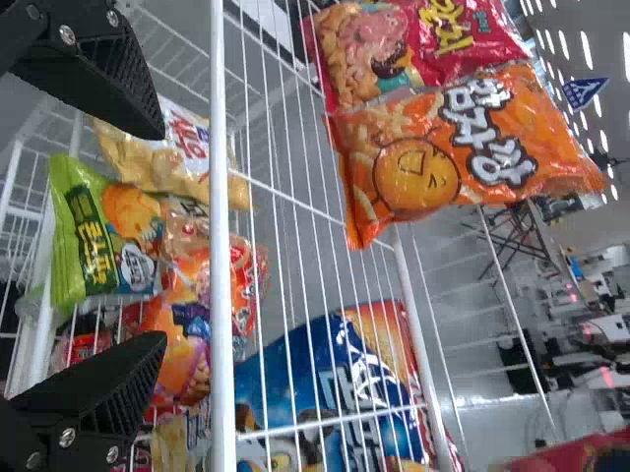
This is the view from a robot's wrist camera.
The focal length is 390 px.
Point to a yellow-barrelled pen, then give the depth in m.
Yellow-barrelled pen not visible.
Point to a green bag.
(99, 232)
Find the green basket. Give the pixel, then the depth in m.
Not in frame.
